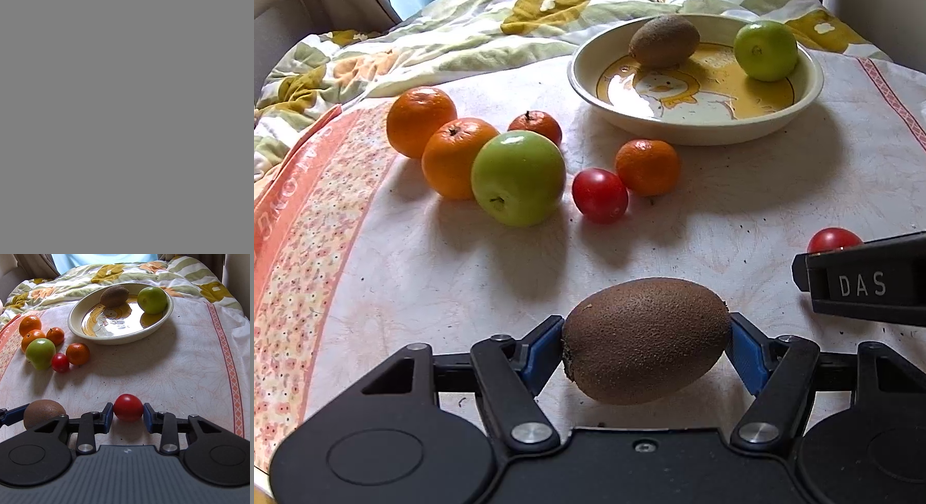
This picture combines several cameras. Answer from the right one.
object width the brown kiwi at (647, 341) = 4 cm
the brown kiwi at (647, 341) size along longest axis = 6 cm
